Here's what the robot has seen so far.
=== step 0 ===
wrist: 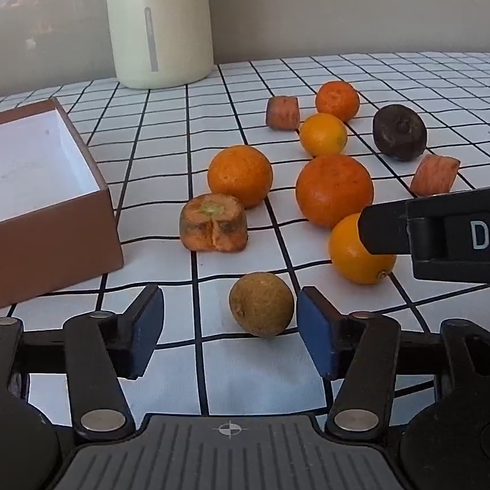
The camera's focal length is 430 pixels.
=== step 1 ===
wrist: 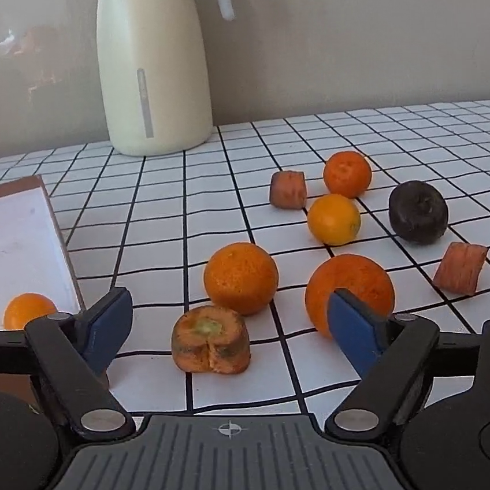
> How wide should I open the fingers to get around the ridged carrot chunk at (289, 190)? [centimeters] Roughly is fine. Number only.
3
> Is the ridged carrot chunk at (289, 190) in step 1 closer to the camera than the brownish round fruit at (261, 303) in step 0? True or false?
False
